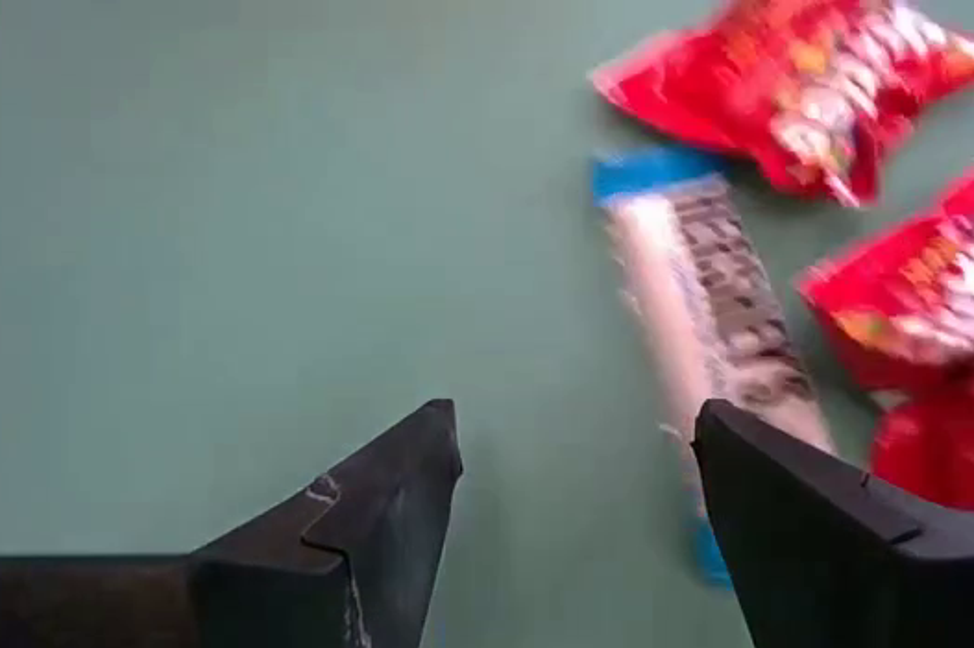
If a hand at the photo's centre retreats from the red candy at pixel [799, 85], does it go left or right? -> left
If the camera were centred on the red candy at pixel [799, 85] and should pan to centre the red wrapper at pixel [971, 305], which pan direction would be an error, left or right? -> left
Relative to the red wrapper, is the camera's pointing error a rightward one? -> no
